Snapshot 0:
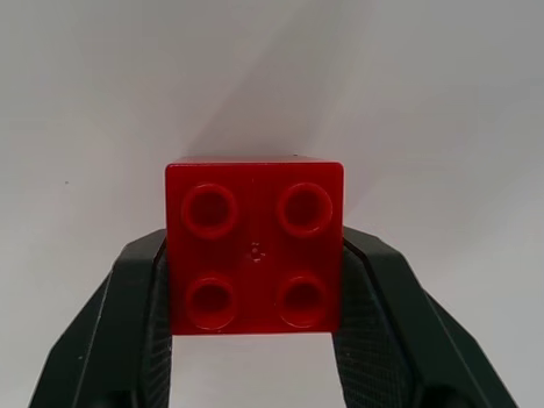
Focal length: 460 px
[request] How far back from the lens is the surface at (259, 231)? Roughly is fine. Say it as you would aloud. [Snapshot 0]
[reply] eight centimetres
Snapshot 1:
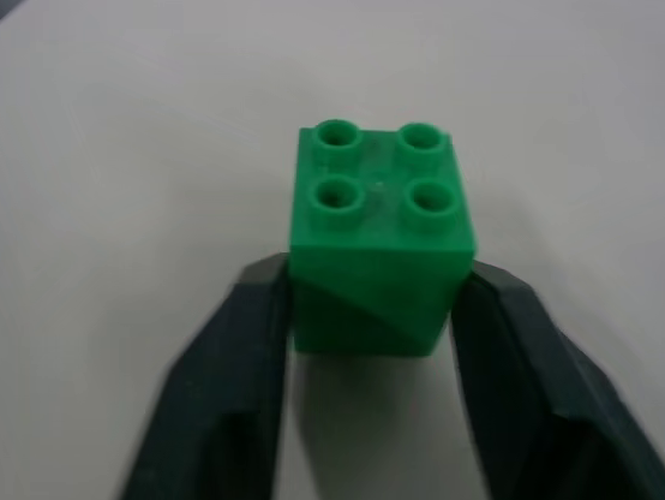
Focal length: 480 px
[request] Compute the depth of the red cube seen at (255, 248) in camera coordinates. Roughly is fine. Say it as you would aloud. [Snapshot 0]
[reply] eight centimetres
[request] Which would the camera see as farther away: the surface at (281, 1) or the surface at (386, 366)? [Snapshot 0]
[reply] the surface at (281, 1)
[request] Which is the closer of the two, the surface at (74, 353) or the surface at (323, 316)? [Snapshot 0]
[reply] the surface at (74, 353)
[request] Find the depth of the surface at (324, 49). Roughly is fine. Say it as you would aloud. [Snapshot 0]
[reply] twelve centimetres
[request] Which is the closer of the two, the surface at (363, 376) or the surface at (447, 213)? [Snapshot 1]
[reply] the surface at (447, 213)
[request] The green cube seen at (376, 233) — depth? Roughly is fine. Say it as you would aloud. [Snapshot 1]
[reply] eight centimetres
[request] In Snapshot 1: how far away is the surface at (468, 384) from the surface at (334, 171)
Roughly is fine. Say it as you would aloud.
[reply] five centimetres
